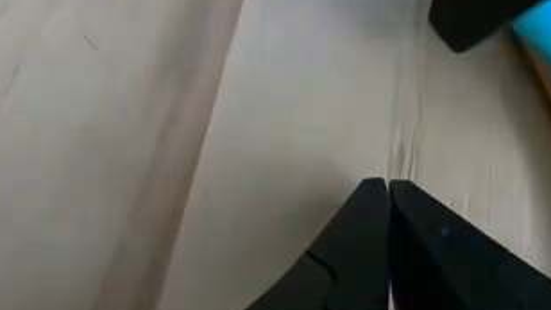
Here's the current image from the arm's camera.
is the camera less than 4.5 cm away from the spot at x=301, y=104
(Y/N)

N

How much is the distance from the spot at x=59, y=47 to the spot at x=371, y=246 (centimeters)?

About 5.9 cm apart.

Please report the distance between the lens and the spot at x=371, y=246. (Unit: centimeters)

It's about 7.6 cm away.

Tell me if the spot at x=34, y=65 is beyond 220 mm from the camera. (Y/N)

N

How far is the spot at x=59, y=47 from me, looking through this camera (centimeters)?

9.6 cm, roughly.

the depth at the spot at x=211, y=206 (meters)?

The depth is 0.097 m.

